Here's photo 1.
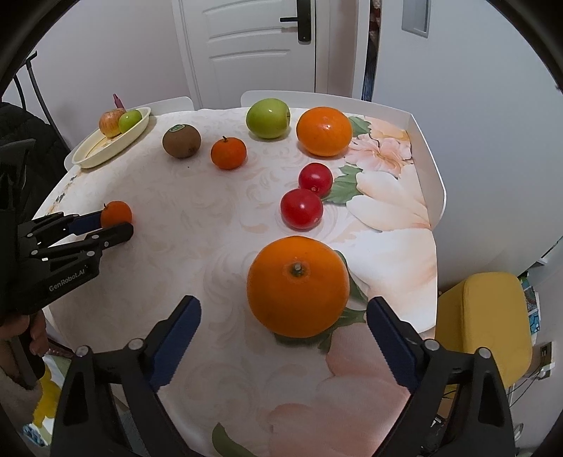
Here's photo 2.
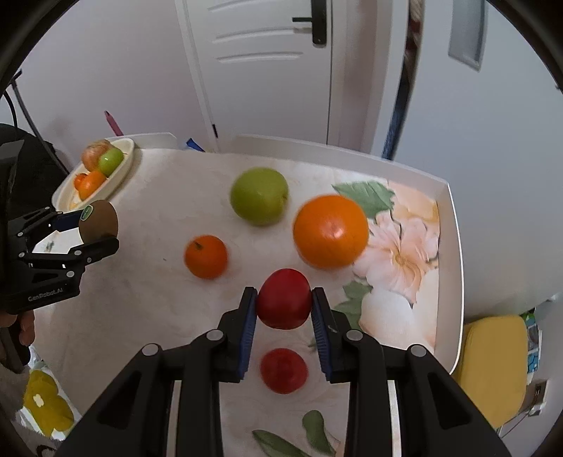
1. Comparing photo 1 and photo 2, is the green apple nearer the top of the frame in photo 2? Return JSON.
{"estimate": "no"}
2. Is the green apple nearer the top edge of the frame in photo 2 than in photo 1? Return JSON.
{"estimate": "no"}
